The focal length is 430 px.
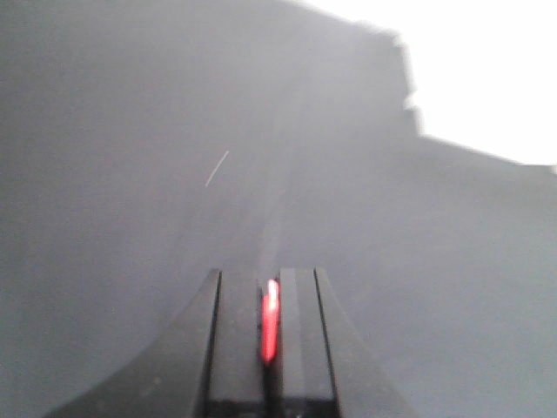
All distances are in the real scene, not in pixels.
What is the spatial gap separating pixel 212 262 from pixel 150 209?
0.061m

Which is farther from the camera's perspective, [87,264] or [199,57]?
[199,57]

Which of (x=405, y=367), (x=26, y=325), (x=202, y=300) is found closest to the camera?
(x=202, y=300)

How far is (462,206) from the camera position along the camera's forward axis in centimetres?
40.9

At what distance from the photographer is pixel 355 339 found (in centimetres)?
8.9

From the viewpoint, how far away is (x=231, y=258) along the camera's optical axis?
303 mm

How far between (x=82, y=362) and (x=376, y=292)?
7.87 inches

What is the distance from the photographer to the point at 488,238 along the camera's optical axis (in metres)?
0.391

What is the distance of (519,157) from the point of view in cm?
46.7

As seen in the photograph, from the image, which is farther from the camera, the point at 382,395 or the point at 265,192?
the point at 265,192

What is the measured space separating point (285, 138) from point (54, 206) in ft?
0.675

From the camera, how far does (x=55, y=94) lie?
35.8cm

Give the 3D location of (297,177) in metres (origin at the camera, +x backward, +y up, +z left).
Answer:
(-0.375, 0.010, -0.025)

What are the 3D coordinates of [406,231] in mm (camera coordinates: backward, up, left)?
(-368, -36, -118)

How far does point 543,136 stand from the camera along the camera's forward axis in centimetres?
42.1

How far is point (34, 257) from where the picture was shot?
0.869 feet

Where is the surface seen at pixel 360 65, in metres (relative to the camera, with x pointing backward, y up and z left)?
(-0.535, 0.153, -0.114)

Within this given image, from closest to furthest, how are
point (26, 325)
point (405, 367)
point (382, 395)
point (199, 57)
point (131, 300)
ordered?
point (382, 395) → point (26, 325) → point (131, 300) → point (405, 367) → point (199, 57)

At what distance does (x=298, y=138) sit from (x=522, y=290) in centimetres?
23.1

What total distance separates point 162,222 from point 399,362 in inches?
7.37

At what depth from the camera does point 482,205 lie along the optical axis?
1.372ft

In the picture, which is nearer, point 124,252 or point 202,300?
point 202,300

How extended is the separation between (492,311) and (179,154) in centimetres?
27.6
